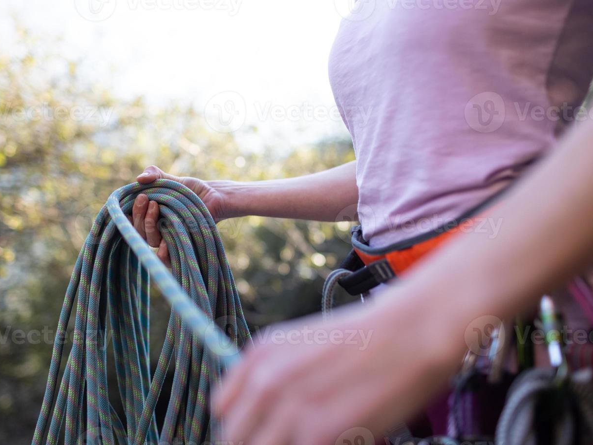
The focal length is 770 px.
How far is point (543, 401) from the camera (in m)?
0.779
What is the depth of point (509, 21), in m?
0.915
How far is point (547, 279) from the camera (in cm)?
67.3
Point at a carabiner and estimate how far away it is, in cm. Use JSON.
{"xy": [553, 339], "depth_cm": 80.8}
